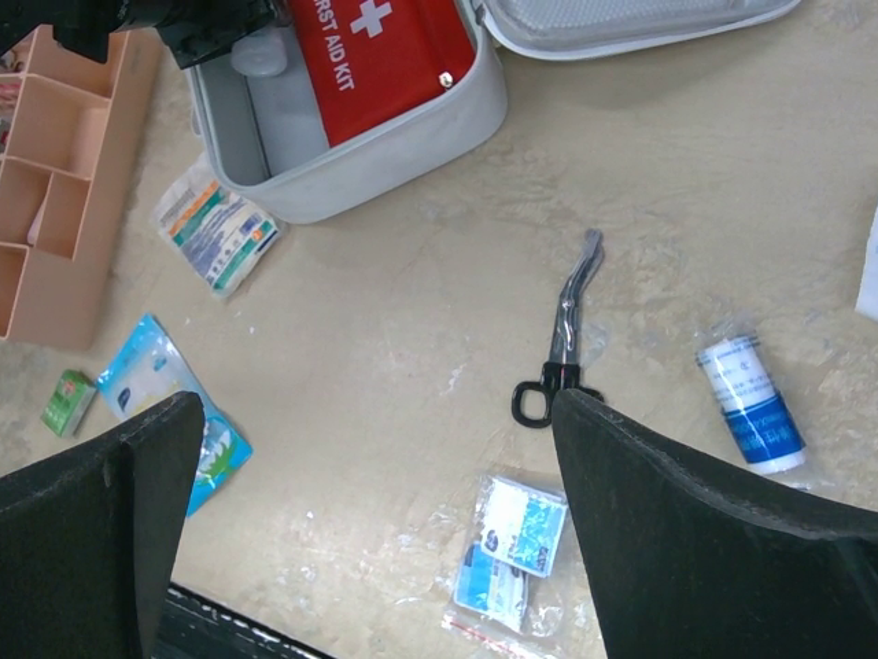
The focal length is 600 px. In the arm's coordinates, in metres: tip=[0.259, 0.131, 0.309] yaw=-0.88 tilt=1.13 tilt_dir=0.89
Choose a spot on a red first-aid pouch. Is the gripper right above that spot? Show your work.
Red first-aid pouch: at (386, 47)
Spot straight below the gripper: (543, 434)
Error right in the image ≈ -0.102 m
Error up in the image ≈ 0.309 m
Image right, in the arm's axes = (cos(yaw), sin(yaw)) = (cos(-0.88), sin(-0.88)) = (0.637, -0.771)
Image up, in the arm's axes = (-sin(yaw), cos(yaw)) = (0.771, 0.637)
Move = error right × image right + error up × image up = -0.102 × (0.637, -0.771) + 0.309 × (0.771, 0.637) = (0.173, 0.275) m
New position = tip + move = (0.259, 0.131) + (0.173, 0.275) = (0.432, 0.406) m
Length of the move = √(0.173² + 0.275²) = 0.325 m
Lined up (within 0.02 m)? 0.325 ≥ 0.02, so no
